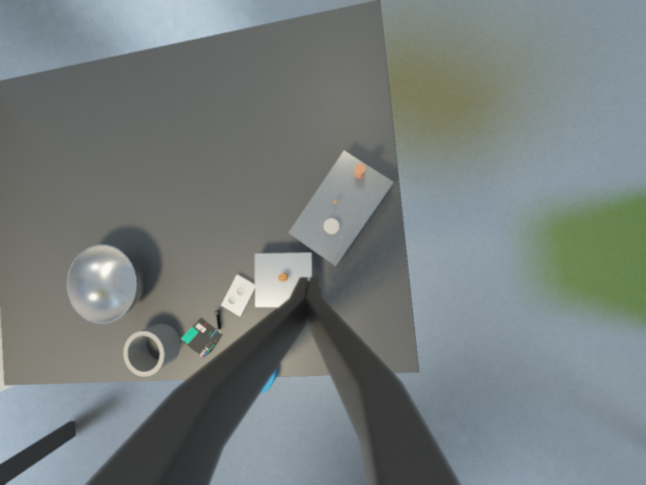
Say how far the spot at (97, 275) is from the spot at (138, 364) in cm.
23

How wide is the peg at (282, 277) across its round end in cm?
2

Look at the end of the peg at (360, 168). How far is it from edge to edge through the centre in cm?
2

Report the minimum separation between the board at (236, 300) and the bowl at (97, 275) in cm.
17

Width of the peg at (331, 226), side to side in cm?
3

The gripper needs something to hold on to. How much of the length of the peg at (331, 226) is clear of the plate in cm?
1

